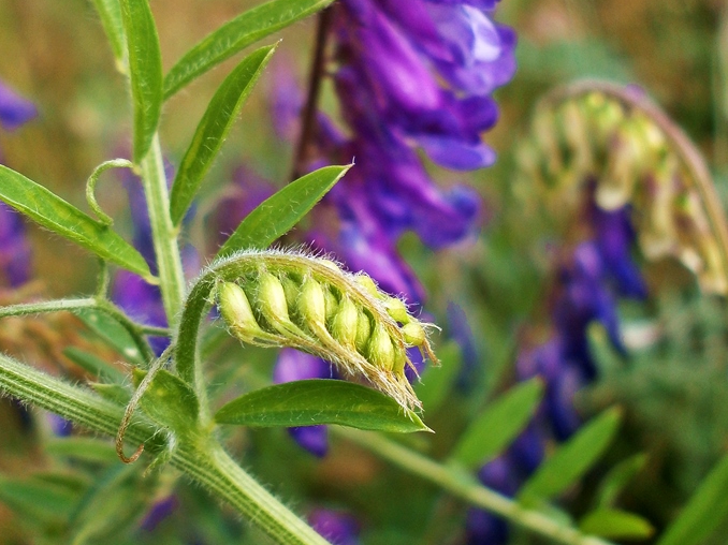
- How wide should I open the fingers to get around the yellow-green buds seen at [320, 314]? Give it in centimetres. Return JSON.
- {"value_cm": 0.7}
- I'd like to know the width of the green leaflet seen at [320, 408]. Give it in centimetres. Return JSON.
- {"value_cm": 0.4}
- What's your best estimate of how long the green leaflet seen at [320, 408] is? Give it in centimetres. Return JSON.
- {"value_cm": 1.7}
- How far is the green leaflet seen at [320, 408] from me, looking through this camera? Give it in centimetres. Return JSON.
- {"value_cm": 13.4}
